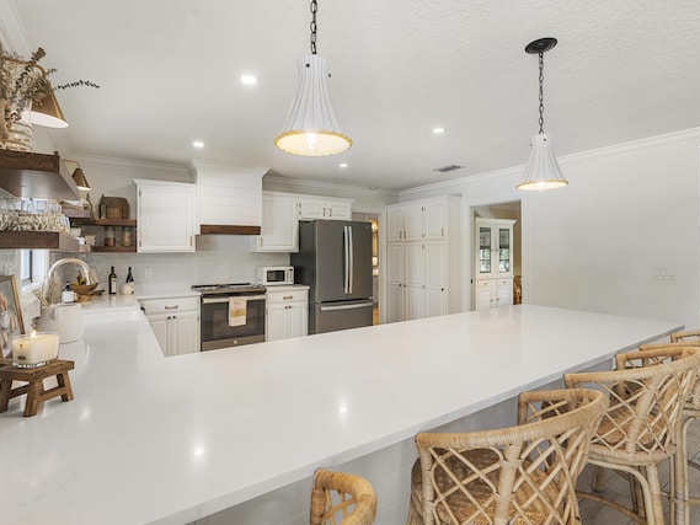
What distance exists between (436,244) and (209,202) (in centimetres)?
295

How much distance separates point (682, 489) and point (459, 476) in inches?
41.5

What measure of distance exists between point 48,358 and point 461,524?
120 centimetres

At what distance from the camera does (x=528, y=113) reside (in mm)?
2786

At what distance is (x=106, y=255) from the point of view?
3.97 metres

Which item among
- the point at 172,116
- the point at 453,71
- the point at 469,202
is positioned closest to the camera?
the point at 453,71

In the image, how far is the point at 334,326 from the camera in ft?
15.0

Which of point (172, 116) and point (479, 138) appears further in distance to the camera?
point (479, 138)

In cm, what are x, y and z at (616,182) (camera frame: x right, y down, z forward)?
(257, -77, 365)

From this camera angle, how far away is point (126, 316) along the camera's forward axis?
103 inches

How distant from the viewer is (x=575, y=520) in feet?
3.11

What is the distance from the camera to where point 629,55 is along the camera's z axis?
6.51ft

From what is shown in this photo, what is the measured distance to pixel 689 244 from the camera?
323 centimetres

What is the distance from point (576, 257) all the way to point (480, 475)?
3793 mm

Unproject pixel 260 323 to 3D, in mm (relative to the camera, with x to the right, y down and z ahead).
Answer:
(-1024, 700, 4216)

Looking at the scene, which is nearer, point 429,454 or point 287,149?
point 429,454

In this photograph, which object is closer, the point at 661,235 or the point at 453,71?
the point at 453,71

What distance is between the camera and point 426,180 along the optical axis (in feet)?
17.3

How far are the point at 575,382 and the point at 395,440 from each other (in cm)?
77

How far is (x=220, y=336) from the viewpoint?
3981mm

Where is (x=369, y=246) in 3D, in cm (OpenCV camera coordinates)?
(25, -21, 487)

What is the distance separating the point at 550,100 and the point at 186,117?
2611 millimetres

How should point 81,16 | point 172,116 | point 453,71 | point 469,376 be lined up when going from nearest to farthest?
point 469,376 → point 81,16 → point 453,71 → point 172,116
